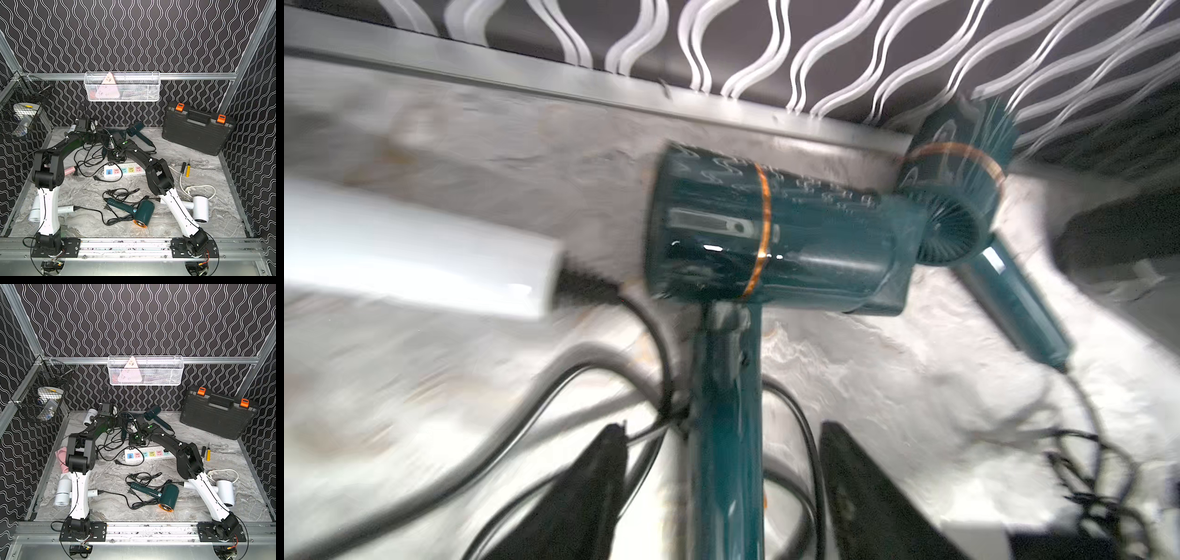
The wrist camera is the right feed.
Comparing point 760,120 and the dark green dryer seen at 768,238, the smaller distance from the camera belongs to the dark green dryer seen at 768,238.
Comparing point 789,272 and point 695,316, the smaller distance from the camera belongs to point 789,272.
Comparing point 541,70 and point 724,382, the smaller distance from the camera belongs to point 724,382.
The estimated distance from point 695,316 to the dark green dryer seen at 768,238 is 6.1 centimeters.
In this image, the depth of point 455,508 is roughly 12.2 centimeters.
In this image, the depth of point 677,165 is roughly 13.5 centimeters.
